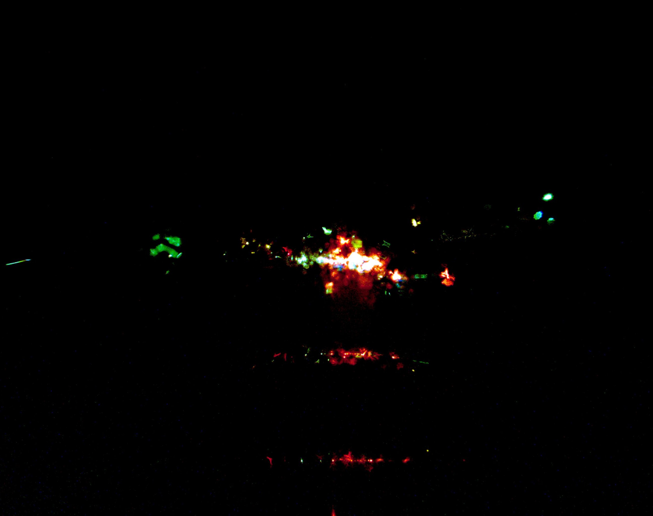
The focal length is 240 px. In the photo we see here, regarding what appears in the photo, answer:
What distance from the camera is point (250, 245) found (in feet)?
235

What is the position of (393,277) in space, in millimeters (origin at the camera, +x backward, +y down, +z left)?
(-6901, 594, -1763)

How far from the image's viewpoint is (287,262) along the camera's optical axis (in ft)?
141

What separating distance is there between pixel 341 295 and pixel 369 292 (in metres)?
1.68

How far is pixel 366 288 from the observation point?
1177 centimetres

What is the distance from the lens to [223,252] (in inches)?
2040

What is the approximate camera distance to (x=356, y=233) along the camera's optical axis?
240 ft

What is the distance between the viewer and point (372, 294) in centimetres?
991

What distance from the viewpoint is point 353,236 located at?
73297mm

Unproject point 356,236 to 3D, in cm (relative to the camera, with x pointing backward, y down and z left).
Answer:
(-7320, -582, -775)

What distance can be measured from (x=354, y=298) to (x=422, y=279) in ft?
9.42

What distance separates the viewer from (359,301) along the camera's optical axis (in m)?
8.50

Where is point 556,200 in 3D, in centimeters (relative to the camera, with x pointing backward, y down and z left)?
(-1290, -290, -1189)

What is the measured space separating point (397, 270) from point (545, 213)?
1218 cm

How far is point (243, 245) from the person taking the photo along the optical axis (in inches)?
2613
